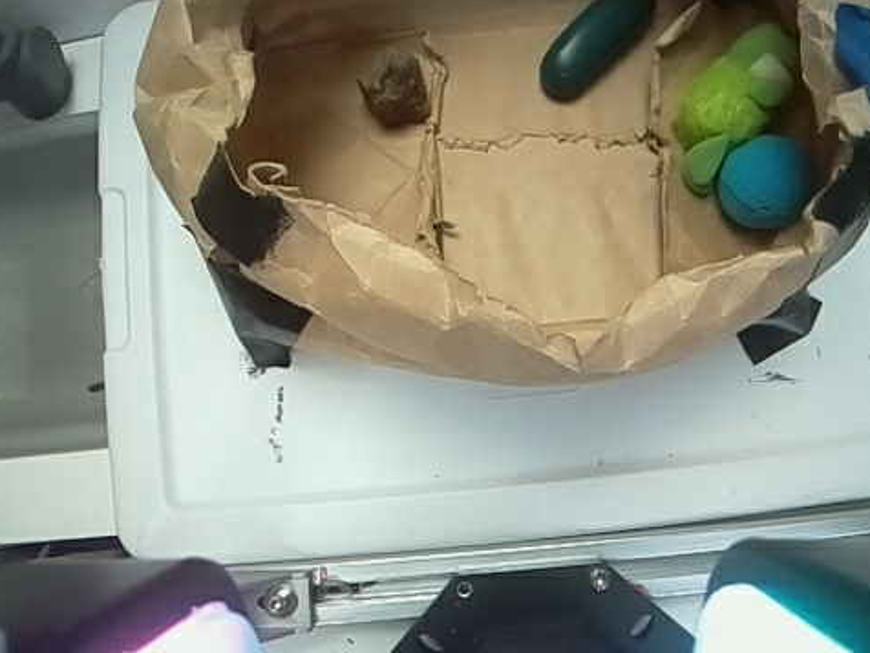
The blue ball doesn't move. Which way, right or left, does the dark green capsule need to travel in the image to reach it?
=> right
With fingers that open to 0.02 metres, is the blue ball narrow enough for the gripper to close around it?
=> No
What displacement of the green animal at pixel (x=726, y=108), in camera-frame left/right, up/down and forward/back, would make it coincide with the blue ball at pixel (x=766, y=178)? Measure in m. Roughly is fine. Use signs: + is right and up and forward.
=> +0.02, -0.03, +0.00
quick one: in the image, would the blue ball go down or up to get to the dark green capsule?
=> up
